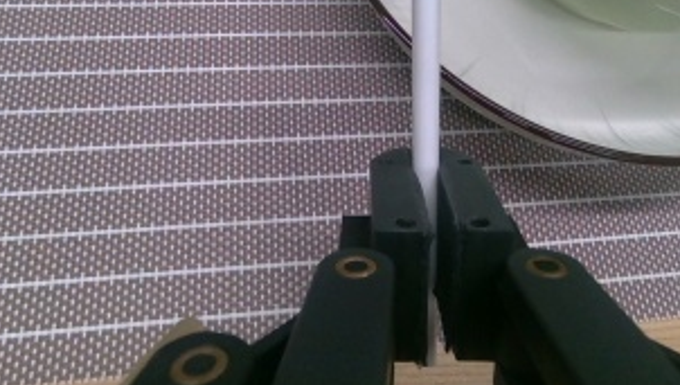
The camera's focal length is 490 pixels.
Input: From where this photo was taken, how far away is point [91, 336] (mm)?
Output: 135 millimeters.
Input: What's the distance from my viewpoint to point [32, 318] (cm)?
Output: 13.5 centimeters.
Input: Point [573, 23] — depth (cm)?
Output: 16.1 centimeters.
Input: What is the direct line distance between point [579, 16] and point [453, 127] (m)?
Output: 0.060 meters.
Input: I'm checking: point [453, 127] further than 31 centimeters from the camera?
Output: No.
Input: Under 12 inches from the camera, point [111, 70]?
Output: Yes.
